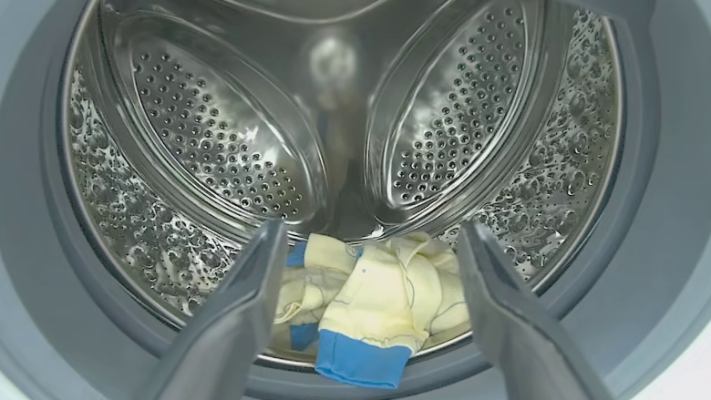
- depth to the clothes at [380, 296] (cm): 34
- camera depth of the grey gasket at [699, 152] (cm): 17
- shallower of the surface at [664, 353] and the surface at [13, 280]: surface at [13, 280]
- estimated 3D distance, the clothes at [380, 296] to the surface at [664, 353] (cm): 18
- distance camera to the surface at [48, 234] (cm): 19
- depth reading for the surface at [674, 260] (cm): 20
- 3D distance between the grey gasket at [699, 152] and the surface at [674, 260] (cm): 5
